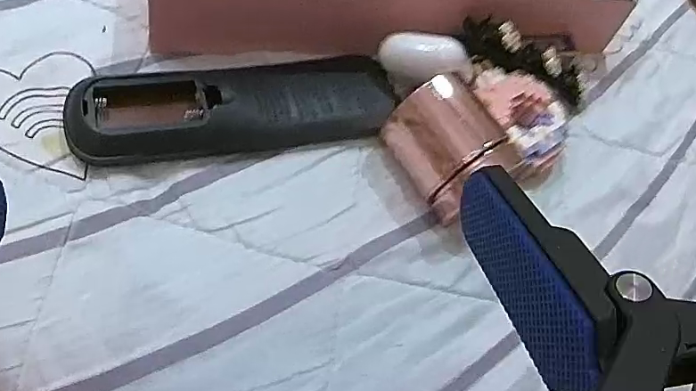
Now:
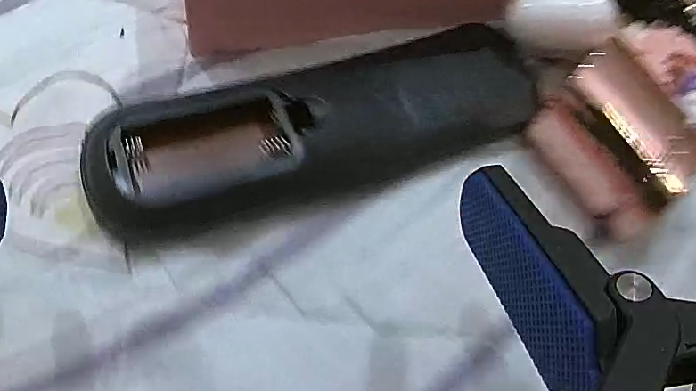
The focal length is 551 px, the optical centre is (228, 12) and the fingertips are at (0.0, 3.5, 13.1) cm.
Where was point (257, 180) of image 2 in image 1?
[179, 133]
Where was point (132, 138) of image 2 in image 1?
[100, 97]
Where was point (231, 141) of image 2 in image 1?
[166, 108]
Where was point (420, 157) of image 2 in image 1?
[295, 137]
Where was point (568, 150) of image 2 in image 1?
[414, 153]
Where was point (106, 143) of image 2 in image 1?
[82, 97]
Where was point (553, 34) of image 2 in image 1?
[411, 66]
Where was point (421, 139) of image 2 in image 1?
[297, 126]
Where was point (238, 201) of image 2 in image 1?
[165, 148]
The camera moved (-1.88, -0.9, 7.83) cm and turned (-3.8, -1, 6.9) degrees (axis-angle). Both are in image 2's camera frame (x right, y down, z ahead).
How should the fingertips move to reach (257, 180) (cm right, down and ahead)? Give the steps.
In image 1: (179, 133)
Lens distortion: small
Without the rotation = (179, 133) rotated by (3.8, 1, -6.9) degrees = (202, 99)
Disparity in y = 99 - 180 = -81 px
Pixels from centre = 99 - 12 = 87 px
Depth = (focal length · move down - pixels from centre · move ahead) / disparity = (551 · (-0.9) - 87 · 7.83) / (-81) = (-495.9 - 681.21) / (-81) = -1177.11 / (-81) = 14.5 cm
Right of the camera ≈ 0.8 cm
Down from the camera ≈ 4.6 cm
From the fingertips = (right, down, depth) - fingertips = (0.8, 4.6, 14.5) - (0.0, 3.5, 13.1) = (0.8, 1.1, 1.4) cm
Between the fingers? maybe
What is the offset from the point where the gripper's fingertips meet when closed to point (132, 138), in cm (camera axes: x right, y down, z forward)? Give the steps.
In image 1: (100, 97)
Lens distortion: small
Without the rotation = (100, 97) rotated by (3.8, 1, -6.9) degrees = (120, 74)
Disparity in y = 74 - 138 = -64 px
Pixels from centre = 74 - 12 = 62 px
Depth = (focal length · move down - pixels from centre · move ahead) / disparity = (551 · (-0.9) - 62 · 7.83) / (-64) = (-495.9 - 485.46) / (-64) = -981.36 / (-64) = 15.3 cm
Right of the camera = (x - centre x) · depth / focal length = (132 - 228) · 15.3 / 551 = -2.7 cm
Down from the camera = (y - centre y) · depth / focal length = (138 - 12) · 15.3 / 551 = 3.5 cm
From the fingertips = (right, down, depth) - fingertips = (-2.7, 3.5, 15.3) - (0.0, 3.5, 13.1) = (-2.7, 0.0, 2.2) cm
Between the fingers? no
